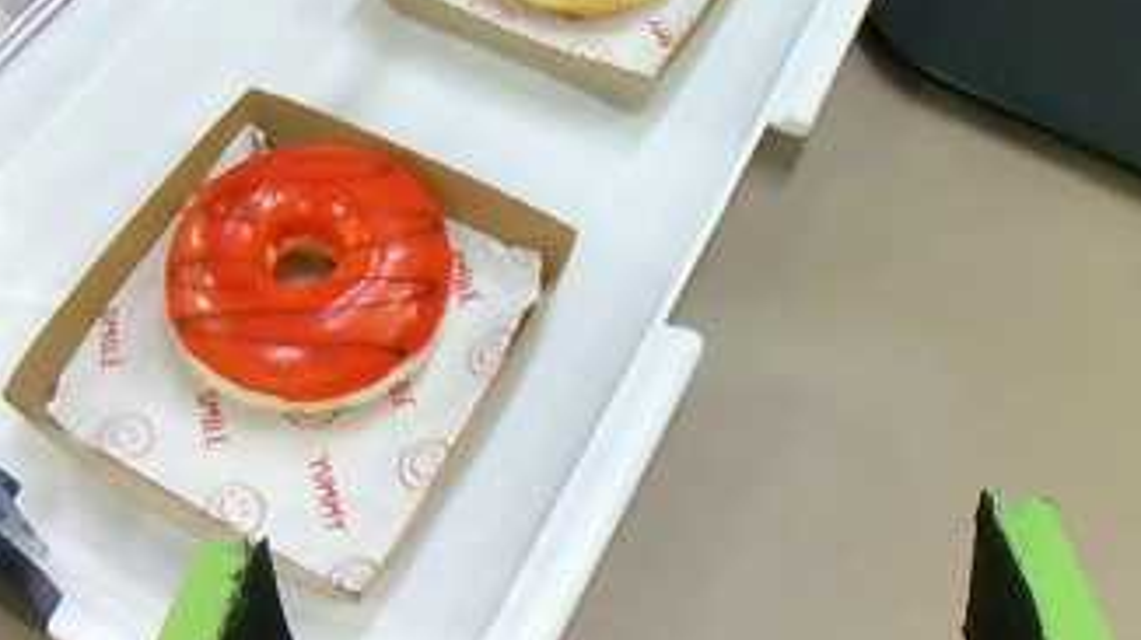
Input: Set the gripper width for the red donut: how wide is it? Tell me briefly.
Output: About 3.6 in, judging by the image.
